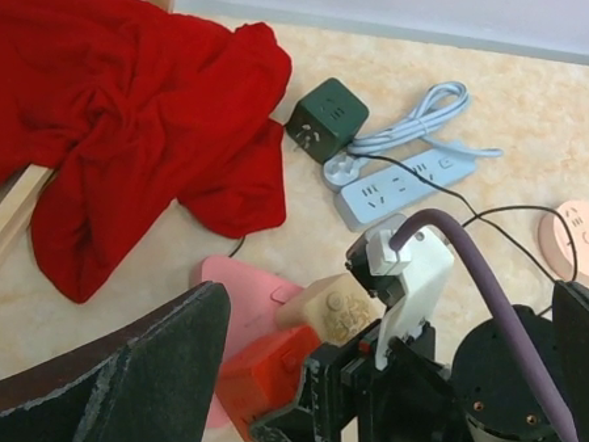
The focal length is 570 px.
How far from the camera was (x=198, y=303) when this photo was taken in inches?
5.15

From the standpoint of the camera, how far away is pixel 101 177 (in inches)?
18.47

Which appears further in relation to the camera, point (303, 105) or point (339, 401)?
point (303, 105)

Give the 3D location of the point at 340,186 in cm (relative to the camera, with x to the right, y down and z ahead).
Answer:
(4.8, -3.4, 57.3)

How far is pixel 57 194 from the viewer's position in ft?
1.576

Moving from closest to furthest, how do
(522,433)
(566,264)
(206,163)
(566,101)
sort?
(522,433)
(206,163)
(566,264)
(566,101)

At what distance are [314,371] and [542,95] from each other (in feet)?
2.014

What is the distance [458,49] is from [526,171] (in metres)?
0.193

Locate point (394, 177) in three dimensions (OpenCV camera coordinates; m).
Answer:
(0.105, -0.045, 0.586)

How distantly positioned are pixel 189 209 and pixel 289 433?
0.791ft

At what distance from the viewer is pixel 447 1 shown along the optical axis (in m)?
0.710

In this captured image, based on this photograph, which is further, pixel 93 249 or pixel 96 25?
pixel 96 25

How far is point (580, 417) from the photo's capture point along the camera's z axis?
118 millimetres

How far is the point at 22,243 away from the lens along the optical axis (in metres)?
0.493

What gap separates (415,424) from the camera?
12.03 inches

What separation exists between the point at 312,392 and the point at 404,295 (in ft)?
0.240

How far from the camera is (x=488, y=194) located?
64.8 cm

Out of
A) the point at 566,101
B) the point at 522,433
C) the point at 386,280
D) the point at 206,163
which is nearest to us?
the point at 522,433

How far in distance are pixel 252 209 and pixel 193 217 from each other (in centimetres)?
5.3

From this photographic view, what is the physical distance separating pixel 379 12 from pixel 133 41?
0.333 metres

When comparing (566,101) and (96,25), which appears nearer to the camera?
(96,25)

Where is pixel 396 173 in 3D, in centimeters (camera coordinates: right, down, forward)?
(10.9, -5.0, 58.9)

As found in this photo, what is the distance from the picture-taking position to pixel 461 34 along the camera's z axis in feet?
2.514
